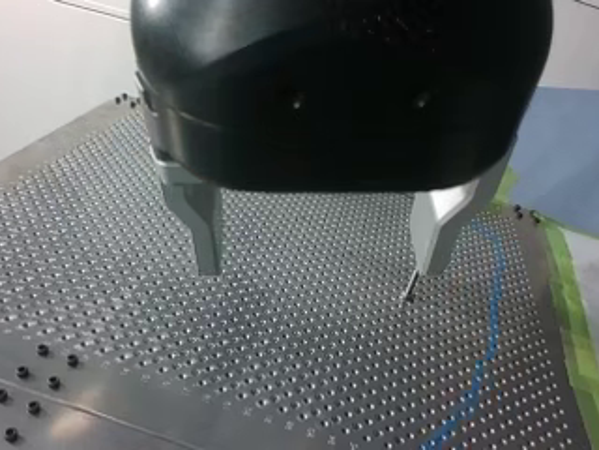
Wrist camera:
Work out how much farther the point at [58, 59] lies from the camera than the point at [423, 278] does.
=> 817 mm.
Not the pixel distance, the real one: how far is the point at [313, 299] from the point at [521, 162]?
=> 810 mm.
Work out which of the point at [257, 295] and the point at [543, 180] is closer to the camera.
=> The point at [257, 295].
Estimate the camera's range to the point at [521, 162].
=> 1296 mm.
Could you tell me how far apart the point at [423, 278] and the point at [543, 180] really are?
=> 620 mm.
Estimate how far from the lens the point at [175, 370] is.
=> 534 mm.
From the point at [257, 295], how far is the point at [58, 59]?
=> 1250 mm.
